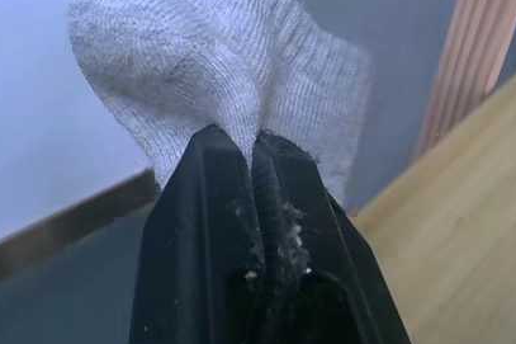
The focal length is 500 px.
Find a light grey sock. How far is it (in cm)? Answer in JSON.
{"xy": [190, 33], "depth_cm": 10.3}
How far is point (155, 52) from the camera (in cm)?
10.3
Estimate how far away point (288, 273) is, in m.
0.06
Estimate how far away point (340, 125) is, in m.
0.12
